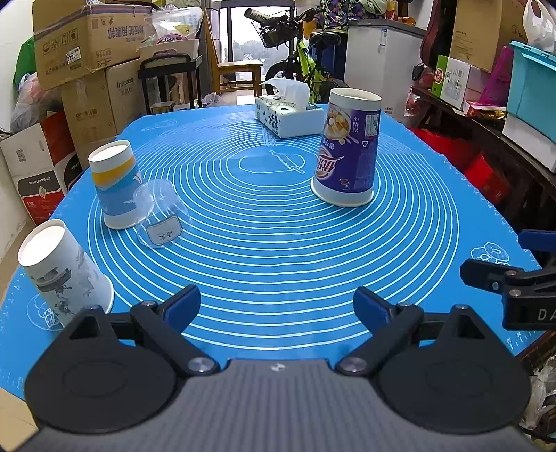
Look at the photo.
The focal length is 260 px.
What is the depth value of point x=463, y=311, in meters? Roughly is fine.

0.07

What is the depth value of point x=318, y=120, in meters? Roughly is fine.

0.44

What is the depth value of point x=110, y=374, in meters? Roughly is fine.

0.05

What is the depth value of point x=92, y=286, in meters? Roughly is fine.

0.16

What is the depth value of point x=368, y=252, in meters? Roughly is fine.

0.24

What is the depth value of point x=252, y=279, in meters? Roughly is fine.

0.22

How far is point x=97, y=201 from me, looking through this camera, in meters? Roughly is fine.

0.30

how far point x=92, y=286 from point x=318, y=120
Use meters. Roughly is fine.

0.43

